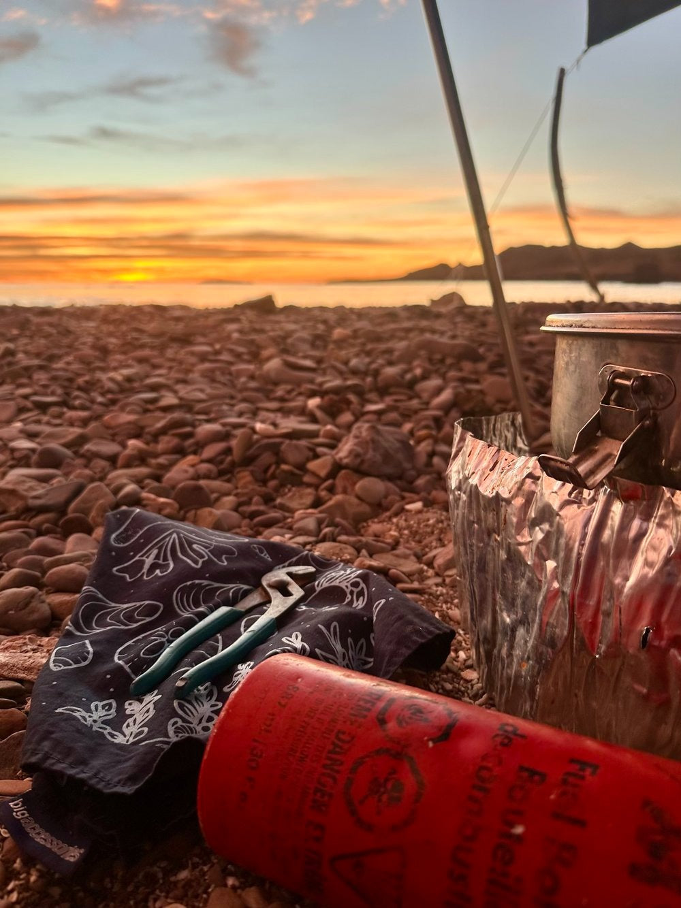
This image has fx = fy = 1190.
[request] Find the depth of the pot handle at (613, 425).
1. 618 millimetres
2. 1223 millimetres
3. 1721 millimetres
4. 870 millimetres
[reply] 1. 618 millimetres
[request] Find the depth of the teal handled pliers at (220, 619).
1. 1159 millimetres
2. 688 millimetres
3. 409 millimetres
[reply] 2. 688 millimetres
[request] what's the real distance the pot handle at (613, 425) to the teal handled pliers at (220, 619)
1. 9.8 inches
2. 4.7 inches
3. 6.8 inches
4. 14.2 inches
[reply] 1. 9.8 inches
